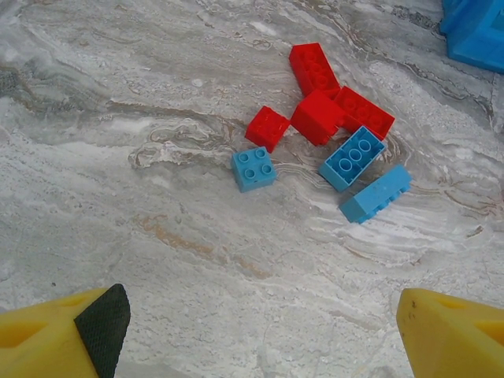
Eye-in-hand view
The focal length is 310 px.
How wide is the light blue lego at (357,153), so I know how far to open the claw? A rough figure will do. Answer in a sentence.
The light blue lego at (357,153) has a width of 3 centimetres.
Between the light blue lego at (357,153) and the red lego at (310,66), how far is it? A rough figure will do. Answer in a sentence.
Taking depth into account, the red lego at (310,66) and the light blue lego at (357,153) are 11 centimetres apart.
